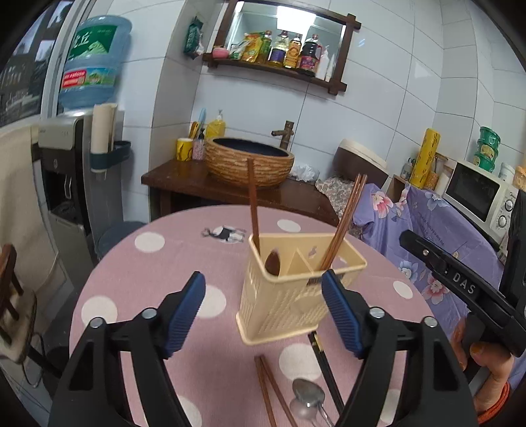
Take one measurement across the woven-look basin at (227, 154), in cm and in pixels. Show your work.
Real span ≈ 33.4 cm
Edges: (205, 157), (290, 170)
Apparent span = √((290 - 205)² + (170 - 157)²) = 86 px
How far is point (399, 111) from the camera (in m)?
0.881
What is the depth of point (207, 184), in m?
0.728
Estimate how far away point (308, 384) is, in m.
0.203
